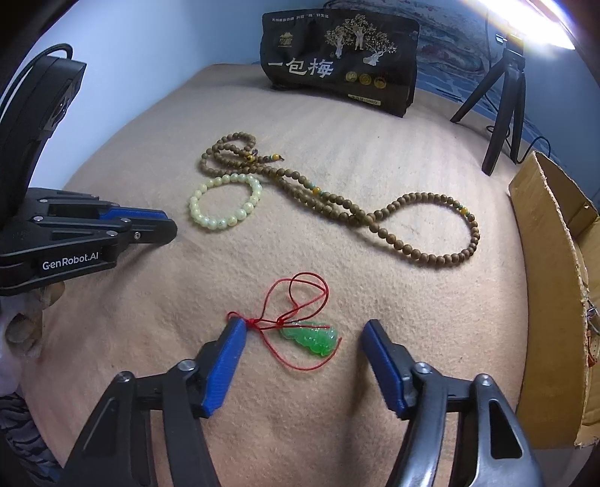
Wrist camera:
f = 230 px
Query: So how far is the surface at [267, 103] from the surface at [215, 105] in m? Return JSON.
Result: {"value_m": 0.088}
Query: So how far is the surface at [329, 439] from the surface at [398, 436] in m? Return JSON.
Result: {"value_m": 0.037}
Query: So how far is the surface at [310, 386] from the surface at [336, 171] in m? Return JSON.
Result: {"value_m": 0.159}
